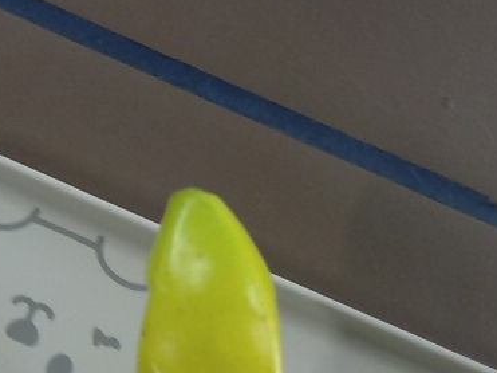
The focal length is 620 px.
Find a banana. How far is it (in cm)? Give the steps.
Pixel: (209, 365)
Edges: (138, 352), (278, 343)
Span in the image = sqrt((278 - 138)**2 + (352 - 343)**2) = 140 px
True span ~ 3.0 cm
Distance from the camera = focal length * true span / span in the image = 620 * 3.0 / 140 = 13.3 cm
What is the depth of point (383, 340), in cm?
22.4
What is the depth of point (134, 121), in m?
0.24
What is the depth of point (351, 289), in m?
0.23
